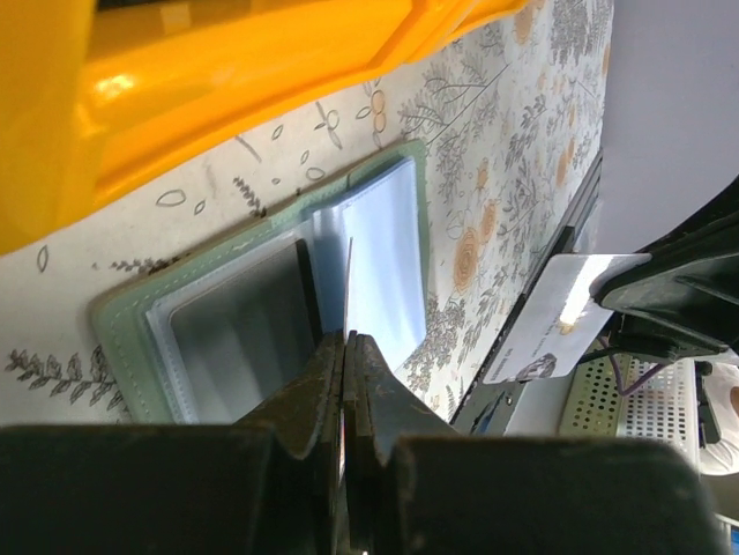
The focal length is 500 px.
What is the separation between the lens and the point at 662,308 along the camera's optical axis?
0.791 feet

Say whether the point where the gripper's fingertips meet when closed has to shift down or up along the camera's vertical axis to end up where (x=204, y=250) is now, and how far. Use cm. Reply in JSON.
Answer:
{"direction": "up", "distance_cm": 2.8}

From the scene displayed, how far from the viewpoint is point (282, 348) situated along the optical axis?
0.530ft

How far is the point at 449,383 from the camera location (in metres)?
0.333

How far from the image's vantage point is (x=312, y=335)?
0.572ft

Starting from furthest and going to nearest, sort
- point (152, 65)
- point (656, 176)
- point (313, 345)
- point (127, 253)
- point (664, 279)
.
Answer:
1. point (656, 176)
2. point (664, 279)
3. point (313, 345)
4. point (127, 253)
5. point (152, 65)

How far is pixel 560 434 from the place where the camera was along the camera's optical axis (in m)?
0.827

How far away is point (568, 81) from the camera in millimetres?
475

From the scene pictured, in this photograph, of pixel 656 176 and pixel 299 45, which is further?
pixel 656 176

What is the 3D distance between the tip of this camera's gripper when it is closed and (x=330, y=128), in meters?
0.078

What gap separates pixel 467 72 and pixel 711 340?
184mm

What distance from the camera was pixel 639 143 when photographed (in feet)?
2.303

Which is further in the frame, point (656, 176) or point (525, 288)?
point (656, 176)

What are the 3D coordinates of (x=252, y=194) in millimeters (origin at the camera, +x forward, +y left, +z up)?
(149, 35, 25)

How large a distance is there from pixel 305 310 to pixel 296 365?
0.063 feet

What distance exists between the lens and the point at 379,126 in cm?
20.2

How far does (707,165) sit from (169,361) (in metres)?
0.763

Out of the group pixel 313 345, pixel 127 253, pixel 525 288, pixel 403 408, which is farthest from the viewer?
pixel 525 288

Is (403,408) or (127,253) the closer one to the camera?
(403,408)

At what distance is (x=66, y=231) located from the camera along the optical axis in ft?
0.339

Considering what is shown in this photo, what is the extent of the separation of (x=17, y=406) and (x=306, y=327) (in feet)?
0.289

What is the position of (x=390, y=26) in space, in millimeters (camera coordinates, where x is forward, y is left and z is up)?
(122, -5, 62)

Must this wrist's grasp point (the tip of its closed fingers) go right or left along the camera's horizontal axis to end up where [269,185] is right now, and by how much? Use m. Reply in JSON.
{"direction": "left", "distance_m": 0.025}

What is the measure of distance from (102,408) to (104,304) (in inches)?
1.03

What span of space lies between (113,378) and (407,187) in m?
0.140

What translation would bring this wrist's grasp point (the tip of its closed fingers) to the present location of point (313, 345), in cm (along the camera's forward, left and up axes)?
(2.6, 1.3, -0.4)

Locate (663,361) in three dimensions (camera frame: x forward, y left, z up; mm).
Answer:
(456, -267, -76)
